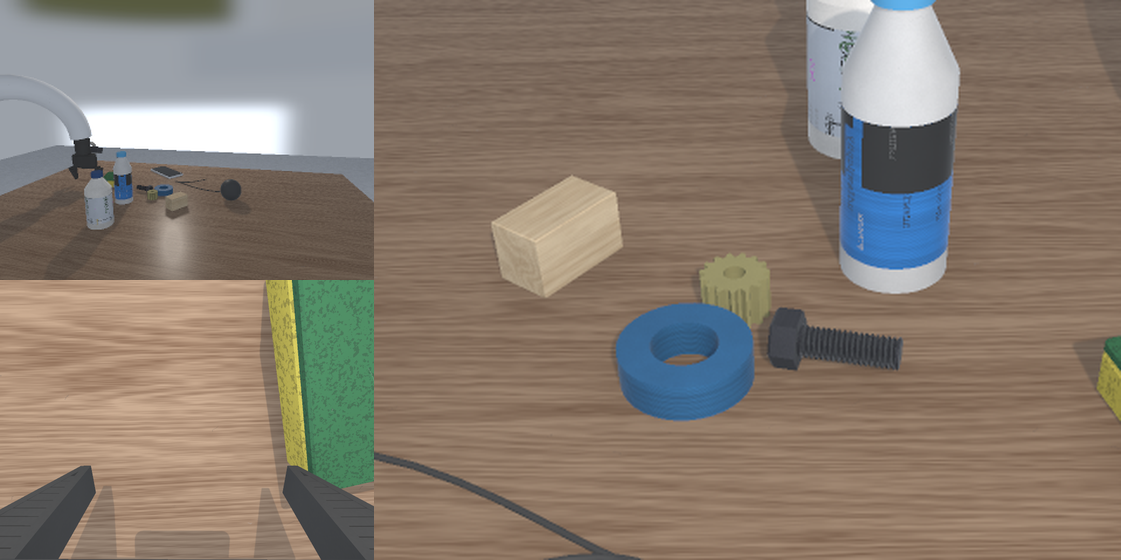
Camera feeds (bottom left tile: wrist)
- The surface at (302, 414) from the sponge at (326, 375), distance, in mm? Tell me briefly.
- 19 millimetres or so.
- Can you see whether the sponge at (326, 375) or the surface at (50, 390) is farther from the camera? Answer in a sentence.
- That's the surface at (50, 390).
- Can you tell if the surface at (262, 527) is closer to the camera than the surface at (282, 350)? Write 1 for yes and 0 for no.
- 0
